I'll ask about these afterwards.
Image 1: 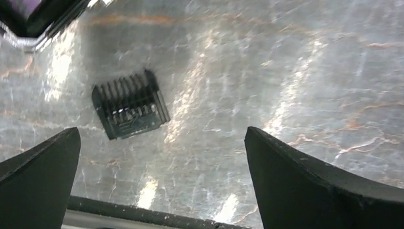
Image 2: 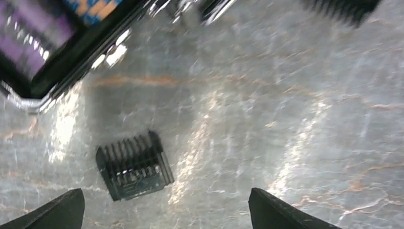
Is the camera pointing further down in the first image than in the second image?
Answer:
Yes
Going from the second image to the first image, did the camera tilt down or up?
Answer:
Down
